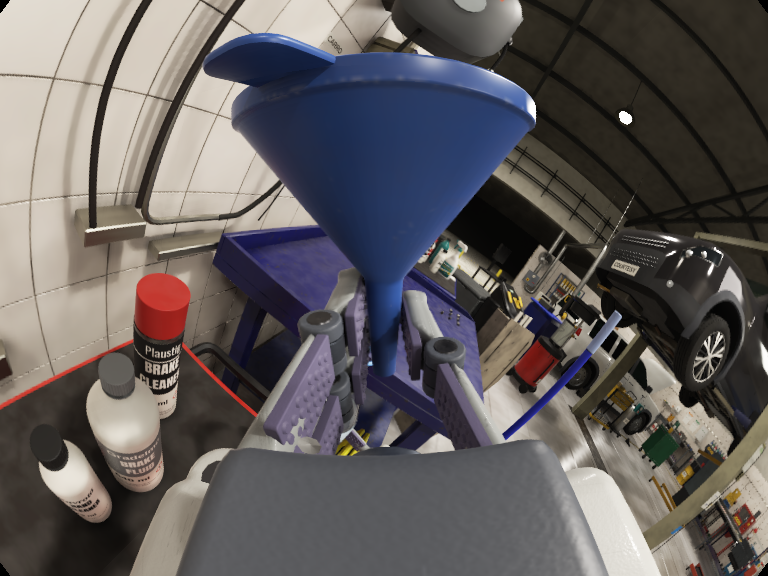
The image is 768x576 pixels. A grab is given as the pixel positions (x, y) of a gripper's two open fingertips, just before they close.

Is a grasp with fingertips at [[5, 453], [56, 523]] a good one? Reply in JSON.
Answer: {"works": false, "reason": "misses"}

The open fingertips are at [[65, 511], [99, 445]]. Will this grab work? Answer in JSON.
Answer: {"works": false, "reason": "slips"}

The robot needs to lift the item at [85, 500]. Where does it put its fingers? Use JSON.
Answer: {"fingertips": [[42, 481], [79, 446]]}

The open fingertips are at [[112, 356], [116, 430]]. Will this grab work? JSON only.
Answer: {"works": true}

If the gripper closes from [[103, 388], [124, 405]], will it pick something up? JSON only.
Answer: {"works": false, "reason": "too_narrow"}

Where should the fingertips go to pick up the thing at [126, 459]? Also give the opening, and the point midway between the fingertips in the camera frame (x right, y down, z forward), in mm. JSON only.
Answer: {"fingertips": [[83, 402], [157, 395]], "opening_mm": 73, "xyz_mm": [-217, 92, 150]}

